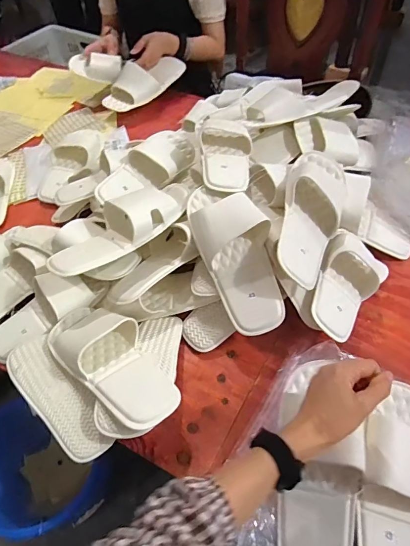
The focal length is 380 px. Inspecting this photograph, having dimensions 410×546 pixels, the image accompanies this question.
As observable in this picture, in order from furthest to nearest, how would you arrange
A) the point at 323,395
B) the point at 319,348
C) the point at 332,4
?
the point at 332,4 > the point at 319,348 > the point at 323,395

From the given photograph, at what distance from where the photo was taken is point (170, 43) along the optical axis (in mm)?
1137

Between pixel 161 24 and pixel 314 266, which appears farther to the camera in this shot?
pixel 161 24

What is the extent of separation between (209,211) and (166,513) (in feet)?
1.43

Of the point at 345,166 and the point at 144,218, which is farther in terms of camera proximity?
the point at 345,166

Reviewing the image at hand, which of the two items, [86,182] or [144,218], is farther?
[86,182]

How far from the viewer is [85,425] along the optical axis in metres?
0.53

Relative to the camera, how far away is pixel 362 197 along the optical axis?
70.5 centimetres

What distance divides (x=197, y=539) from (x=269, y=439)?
11.3 cm

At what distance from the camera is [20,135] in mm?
1091

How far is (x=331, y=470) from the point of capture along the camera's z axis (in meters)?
0.46

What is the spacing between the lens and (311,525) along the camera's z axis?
17.55 inches

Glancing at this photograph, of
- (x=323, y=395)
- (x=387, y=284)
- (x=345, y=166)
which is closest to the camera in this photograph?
(x=323, y=395)

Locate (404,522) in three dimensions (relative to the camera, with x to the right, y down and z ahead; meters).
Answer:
(0.251, 0.315, 0.461)

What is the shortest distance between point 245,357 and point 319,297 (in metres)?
0.16

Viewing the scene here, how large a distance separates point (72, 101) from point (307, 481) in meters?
1.20

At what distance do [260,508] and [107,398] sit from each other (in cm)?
25.1

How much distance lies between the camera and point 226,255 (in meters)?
0.62

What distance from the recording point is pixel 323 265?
0.63 m

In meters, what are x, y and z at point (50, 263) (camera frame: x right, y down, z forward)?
(-0.245, -0.013, 0.611)

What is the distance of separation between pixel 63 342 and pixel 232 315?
26.6 cm

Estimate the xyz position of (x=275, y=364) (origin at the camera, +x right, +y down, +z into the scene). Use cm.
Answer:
(11.5, 14.9, 61.0)

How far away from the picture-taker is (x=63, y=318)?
0.65 meters
